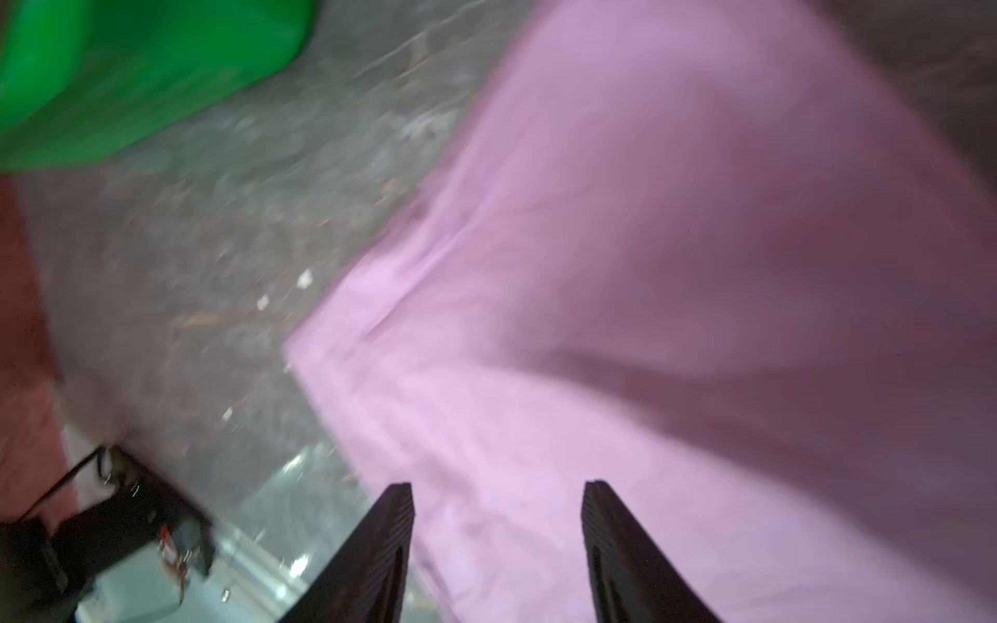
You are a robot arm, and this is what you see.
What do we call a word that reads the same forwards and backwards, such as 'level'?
A word that reads the same in both directions is called a palindrome.
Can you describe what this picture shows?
A blurry close view shows a large piece of pinkish-purple fabric in front of black gripper fingers, with a green object at the top left, a worn grey surface behind, and some black equipment at the bottom left.
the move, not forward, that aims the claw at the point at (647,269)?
right 5.3 centimeters, up 4.4 centimeters
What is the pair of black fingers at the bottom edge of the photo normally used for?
They are used for gripping and picking up objects.
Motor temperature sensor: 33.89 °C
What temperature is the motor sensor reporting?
The motor sensor is reporting 33.89 °C.
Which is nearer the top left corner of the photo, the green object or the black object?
The green object.
